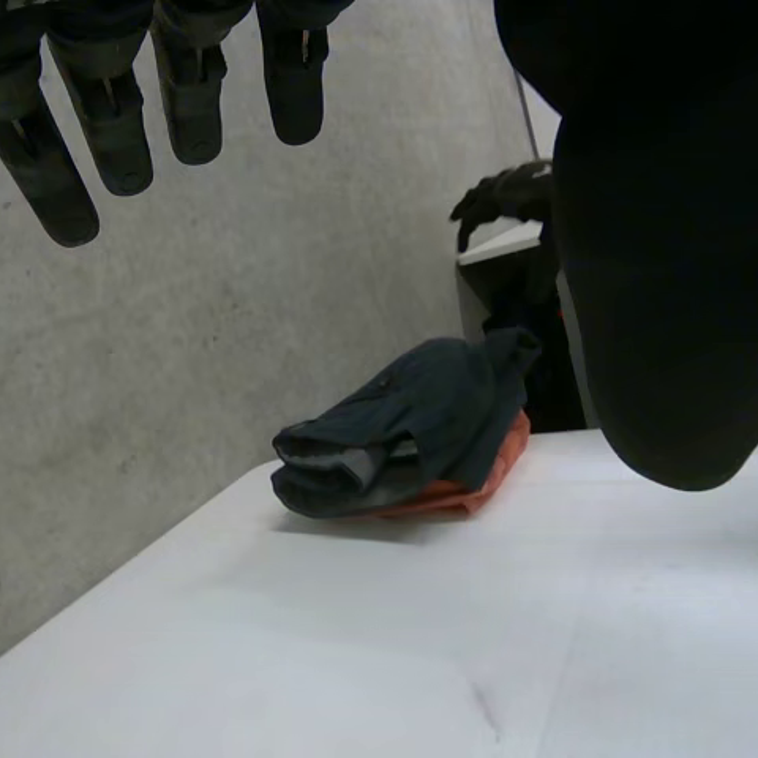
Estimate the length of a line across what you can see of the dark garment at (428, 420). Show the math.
Real span ≈ 25.8 cm
Opposite edges: (278, 454), (524, 399)
Span in pixels = √((524 - 278)² + (454 - 399)²) = 252 px
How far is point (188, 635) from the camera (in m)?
0.546
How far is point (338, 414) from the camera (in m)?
0.668
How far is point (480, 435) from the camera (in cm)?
56.7
